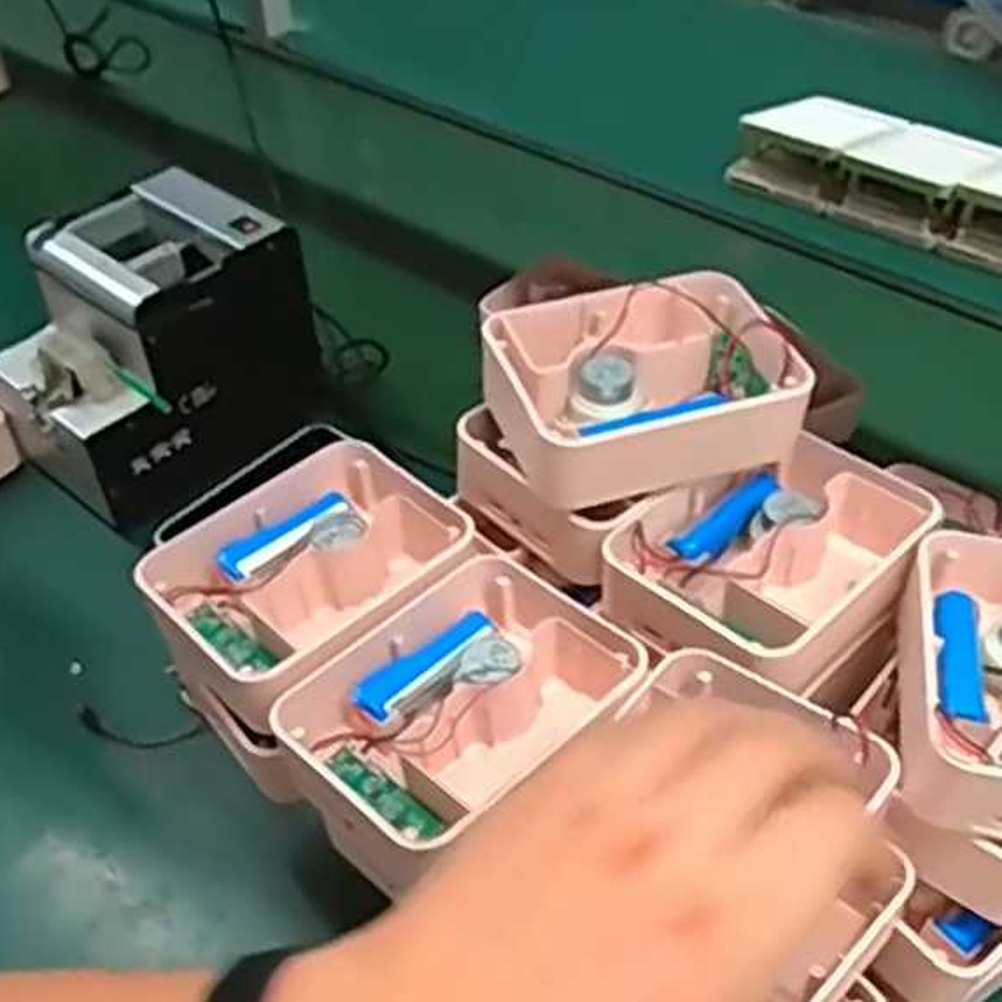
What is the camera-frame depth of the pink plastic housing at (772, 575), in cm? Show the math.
Opposite edges: (641, 503), (885, 626)
Real size parallel to the image plane ≈ 12.1 cm
Size in the image = √((885 − 641)² + (626 − 503)²) = 273 px
Focal length ≈ 1180 px
Depth = focal length × real size / size in the image = 1180 × 12.1 / 273 = 52.3 cm
